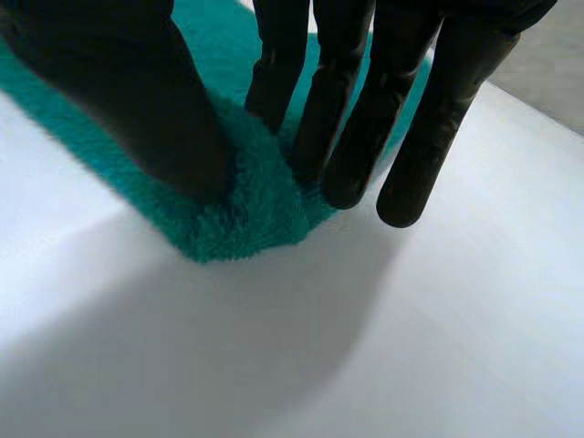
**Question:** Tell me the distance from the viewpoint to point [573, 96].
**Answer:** ~50.7 centimetres

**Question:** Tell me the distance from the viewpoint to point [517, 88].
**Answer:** ~54.2 centimetres

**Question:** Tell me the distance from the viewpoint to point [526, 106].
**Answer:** ~52.9 centimetres

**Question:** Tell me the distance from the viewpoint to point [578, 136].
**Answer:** ~50.2 centimetres

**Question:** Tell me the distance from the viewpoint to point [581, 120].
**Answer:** ~51.1 centimetres

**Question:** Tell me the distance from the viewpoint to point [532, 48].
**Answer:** ~51.4 centimetres

